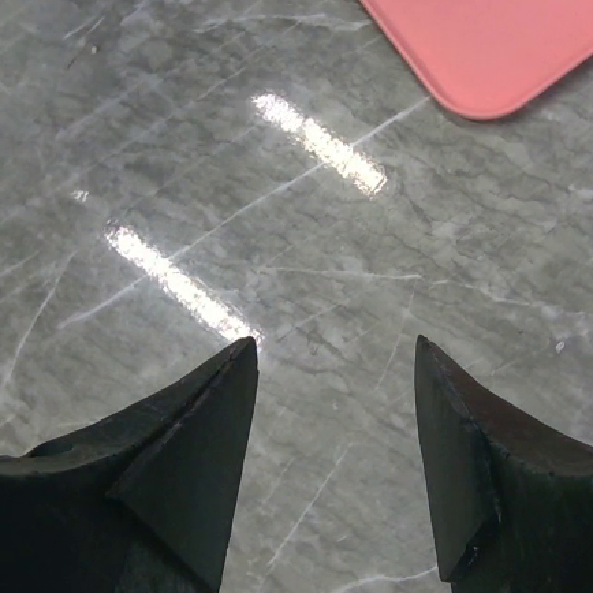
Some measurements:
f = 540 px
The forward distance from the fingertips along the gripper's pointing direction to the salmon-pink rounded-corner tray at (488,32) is 212 mm.
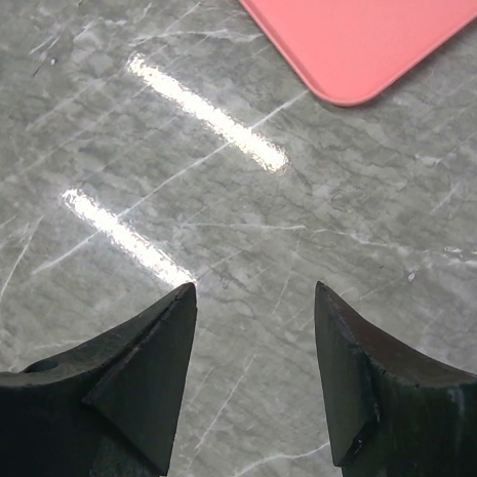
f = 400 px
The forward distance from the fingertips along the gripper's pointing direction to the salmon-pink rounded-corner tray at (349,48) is 211 mm.
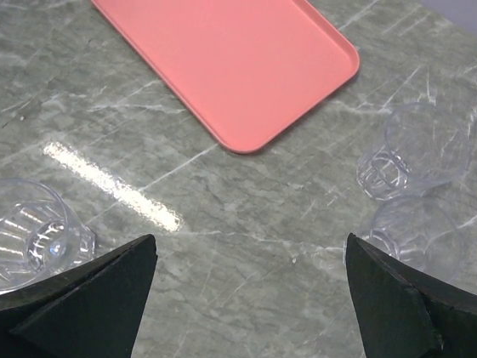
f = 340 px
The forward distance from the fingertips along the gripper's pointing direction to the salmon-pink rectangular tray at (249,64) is 311 mm.
